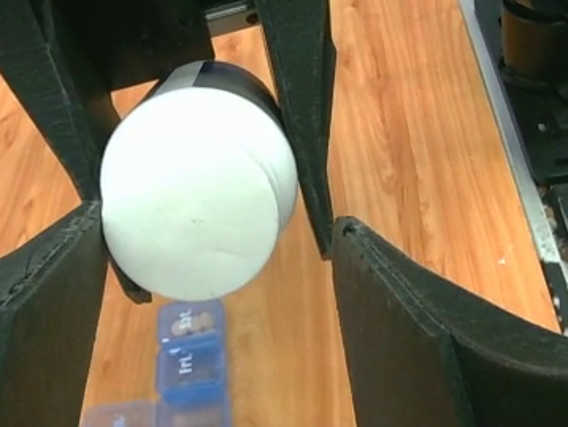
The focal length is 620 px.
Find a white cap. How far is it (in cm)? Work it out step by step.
Position in the image: (200, 170)
Edge pixels: (145, 288), (240, 98)
Apparent span = sqrt((240 - 145)^2 + (288 - 98)^2) = 212 px
True span ≈ 4.9 cm
Depth = focal length * true span / apparent span = 620 * 4.9 / 212 = 14.3 cm
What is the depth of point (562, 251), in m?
0.345
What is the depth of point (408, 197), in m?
0.402
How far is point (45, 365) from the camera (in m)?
0.098
